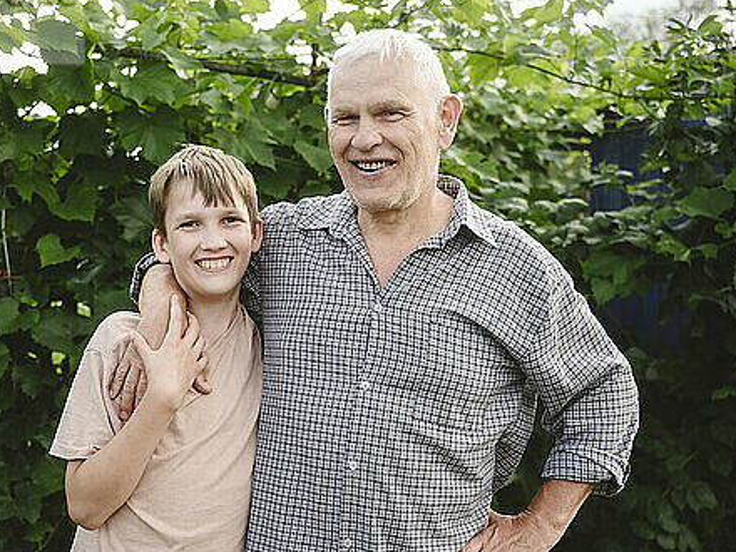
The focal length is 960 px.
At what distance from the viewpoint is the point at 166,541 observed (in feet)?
5.70

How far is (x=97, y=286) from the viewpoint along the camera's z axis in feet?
8.72

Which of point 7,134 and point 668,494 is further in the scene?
point 668,494

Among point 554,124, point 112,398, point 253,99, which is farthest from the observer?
point 554,124

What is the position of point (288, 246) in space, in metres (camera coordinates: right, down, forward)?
(-0.17, -0.06, 2.04)

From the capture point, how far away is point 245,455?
1.88m

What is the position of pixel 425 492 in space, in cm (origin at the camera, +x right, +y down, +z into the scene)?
(11, 41, 185)

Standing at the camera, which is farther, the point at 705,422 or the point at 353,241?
the point at 705,422

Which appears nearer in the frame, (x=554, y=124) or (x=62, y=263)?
(x=62, y=263)

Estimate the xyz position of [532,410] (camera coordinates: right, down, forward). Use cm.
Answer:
(35, 28, 205)

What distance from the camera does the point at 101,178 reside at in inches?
104

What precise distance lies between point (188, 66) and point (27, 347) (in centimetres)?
95

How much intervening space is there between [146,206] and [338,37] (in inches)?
29.3

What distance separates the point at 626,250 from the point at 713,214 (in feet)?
0.92

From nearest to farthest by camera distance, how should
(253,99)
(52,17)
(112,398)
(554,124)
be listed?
(112,398)
(52,17)
(253,99)
(554,124)

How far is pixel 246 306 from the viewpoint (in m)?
2.10

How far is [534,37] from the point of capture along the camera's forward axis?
3.00 m

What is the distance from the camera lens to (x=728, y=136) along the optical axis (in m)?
3.17

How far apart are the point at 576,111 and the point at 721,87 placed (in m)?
0.95

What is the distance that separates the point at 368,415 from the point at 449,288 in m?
0.30

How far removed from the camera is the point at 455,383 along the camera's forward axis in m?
1.86

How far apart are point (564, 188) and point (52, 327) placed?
2.12 meters

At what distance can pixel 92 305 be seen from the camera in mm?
2620
